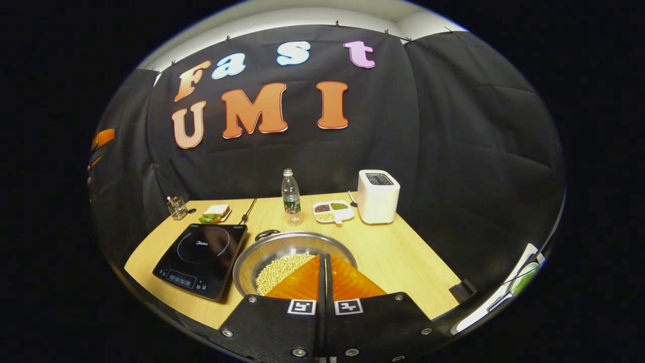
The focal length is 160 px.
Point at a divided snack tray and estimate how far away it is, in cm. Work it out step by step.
Location: (328, 215)
Opposite edges: (313, 212), (353, 212)
Apparent size = 353 - 313 = 40 px
True size ~ 15.9 cm
Distance = focal length * true size / apparent size = 160 * 15.9 / 40 = 63.6 cm
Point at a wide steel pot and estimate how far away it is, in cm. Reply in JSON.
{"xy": [276, 245], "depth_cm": 37.4}
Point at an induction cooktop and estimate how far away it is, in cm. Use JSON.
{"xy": [209, 255], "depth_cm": 31.2}
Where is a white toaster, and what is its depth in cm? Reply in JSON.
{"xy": [377, 195], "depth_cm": 49.4}
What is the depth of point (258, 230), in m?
0.523
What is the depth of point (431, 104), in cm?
67.1
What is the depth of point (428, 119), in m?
0.728
